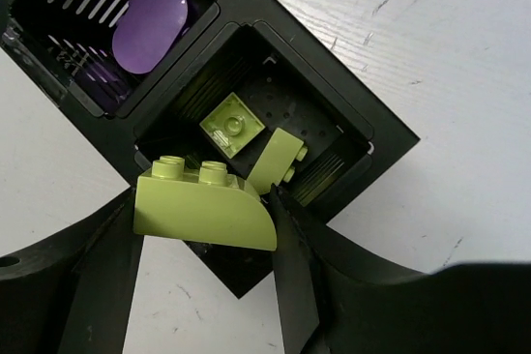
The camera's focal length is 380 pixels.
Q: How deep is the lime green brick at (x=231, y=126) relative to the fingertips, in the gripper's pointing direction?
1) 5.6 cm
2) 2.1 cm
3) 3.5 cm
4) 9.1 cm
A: 4
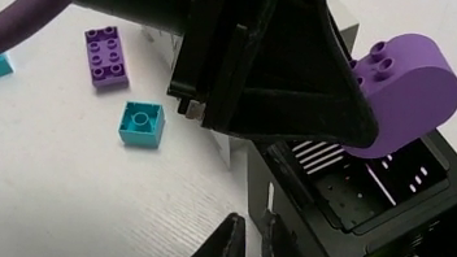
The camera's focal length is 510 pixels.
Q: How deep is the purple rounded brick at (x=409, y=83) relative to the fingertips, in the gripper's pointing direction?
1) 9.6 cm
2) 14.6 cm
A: 1
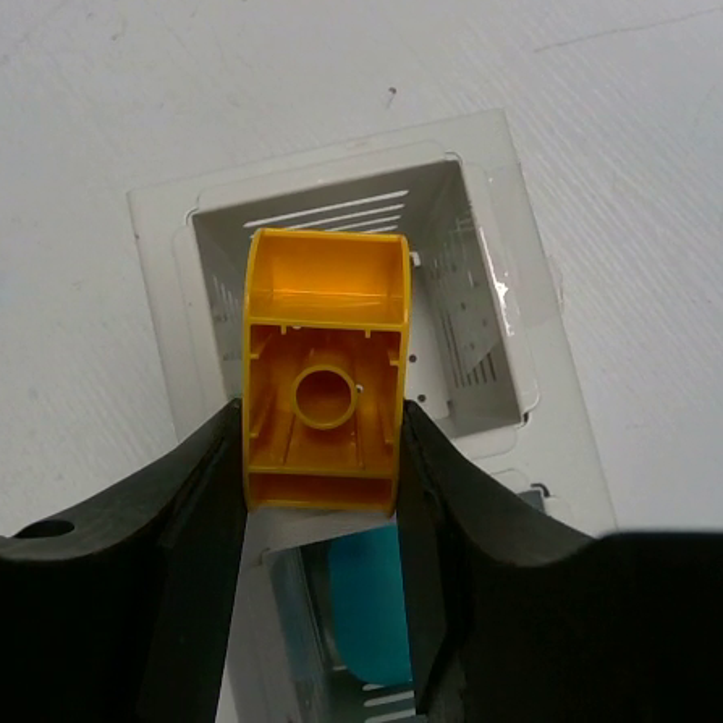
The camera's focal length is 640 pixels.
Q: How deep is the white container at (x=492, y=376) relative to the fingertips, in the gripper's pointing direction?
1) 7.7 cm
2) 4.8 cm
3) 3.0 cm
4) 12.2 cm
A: 3
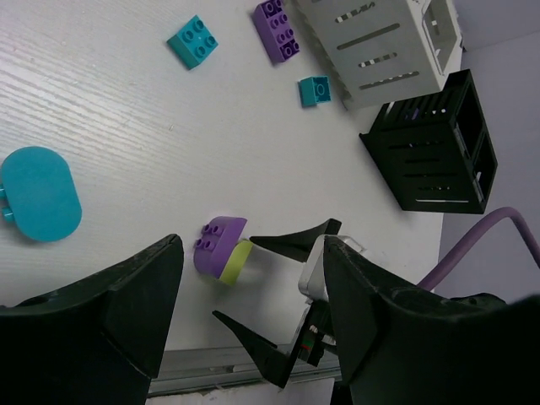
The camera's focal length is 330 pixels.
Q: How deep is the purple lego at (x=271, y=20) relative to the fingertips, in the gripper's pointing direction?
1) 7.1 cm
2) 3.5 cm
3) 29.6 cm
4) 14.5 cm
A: 3
